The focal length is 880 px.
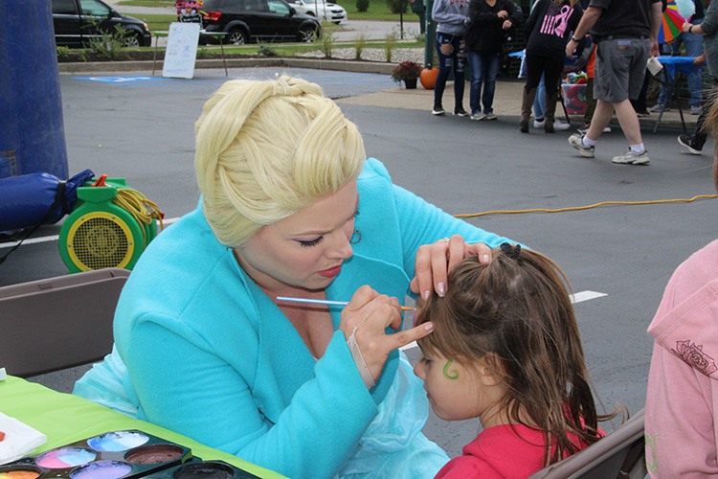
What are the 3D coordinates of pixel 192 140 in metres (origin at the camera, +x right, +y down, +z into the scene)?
(-1.85, -1.10, 9.78)

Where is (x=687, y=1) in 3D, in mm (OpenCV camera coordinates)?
(3970, -2872, 10609)

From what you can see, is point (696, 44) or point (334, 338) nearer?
point (334, 338)

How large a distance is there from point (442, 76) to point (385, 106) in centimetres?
176

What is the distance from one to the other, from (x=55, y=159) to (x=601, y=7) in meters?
4.81

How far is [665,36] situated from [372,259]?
9.45 metres

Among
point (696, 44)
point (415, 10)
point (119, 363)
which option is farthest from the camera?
point (415, 10)

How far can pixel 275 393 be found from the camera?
1.89 m

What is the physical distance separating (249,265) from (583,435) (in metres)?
0.78

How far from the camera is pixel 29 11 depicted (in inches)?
228

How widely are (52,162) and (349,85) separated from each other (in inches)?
397

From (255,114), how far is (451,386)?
703 mm

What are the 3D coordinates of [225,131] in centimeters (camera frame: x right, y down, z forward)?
(-26, -21, 169)

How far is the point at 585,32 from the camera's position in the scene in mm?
8164

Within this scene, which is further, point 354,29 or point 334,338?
point 354,29

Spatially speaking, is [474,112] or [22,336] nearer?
[22,336]

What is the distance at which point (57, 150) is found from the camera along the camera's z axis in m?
6.23

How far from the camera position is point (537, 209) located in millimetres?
6547

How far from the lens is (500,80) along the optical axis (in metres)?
14.6

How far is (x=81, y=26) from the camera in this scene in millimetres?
19344

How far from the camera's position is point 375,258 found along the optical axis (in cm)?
213

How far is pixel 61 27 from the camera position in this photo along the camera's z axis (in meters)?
19.2

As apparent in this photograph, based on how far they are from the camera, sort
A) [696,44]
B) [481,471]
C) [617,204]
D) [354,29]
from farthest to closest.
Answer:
[354,29] → [696,44] → [617,204] → [481,471]
